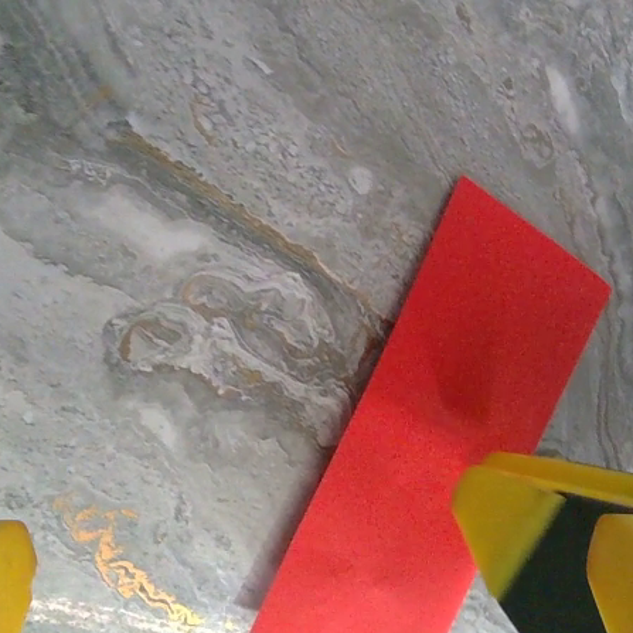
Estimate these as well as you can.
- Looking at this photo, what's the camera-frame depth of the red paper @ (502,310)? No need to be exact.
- 0.24 m
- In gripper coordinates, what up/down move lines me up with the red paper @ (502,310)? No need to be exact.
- Down by 0.02 m
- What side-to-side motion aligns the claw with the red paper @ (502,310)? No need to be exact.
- Right by 0.08 m
